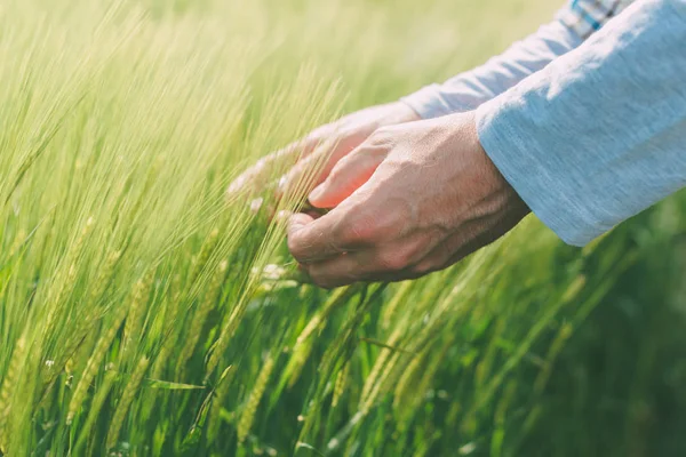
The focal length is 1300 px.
Find the distance between the shirt cuff at pixel (535,171) and the camera. [cm] 90.2 centimetres
What distance separates the wheat spike at pixel (94,365) from the camera in cm? 81.4 centimetres
the camera and the point at (390,217) more than 40 centimetres apart? Answer yes or no. Yes
Quick one: depth of the point at (196,168) in cm? 87.6 centimetres
For this image, determine the depth of the point at (628,103). [cm] 86.9 centimetres
What's the 3D distance the shirt cuff at pixel (535,171) to the point at (177,157) in cm? 24.7 centimetres
